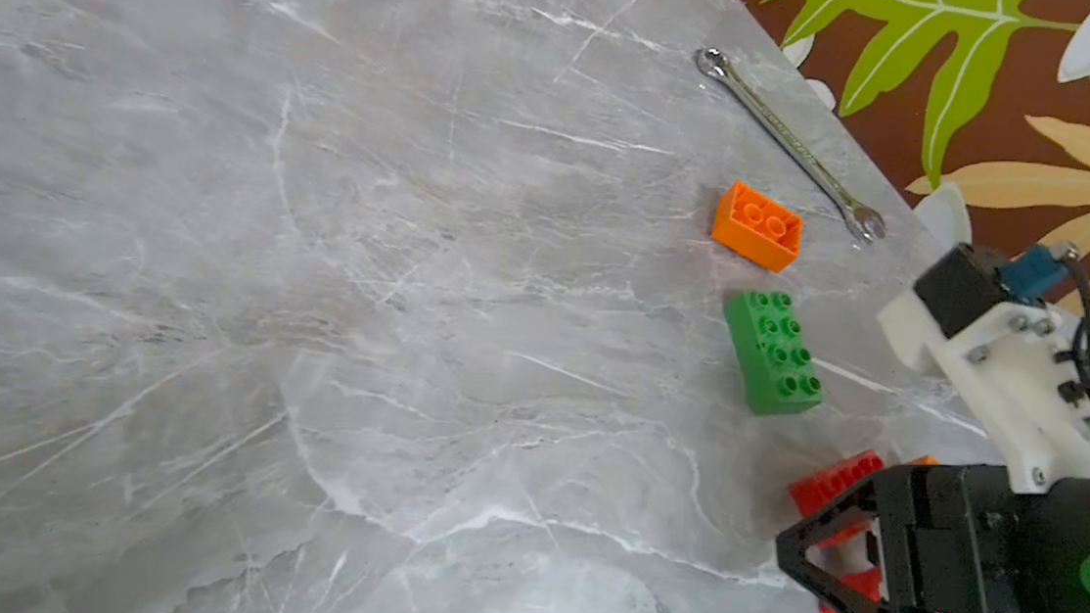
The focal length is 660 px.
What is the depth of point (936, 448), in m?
0.398
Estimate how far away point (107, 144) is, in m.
0.314
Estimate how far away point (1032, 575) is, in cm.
22.0
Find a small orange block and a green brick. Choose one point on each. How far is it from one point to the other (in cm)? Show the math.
Small orange block: pixel (754, 224), depth ≈ 40.2 cm
Green brick: pixel (767, 335), depth ≈ 36.7 cm
Offset across the image ≈ 6.3 cm
Depth offset = 40.2 - 36.7 = 3.5 cm
Total distance = √(offset across the image² + depth offset²) = √(6.3² + 3.5²) = 7.2 cm
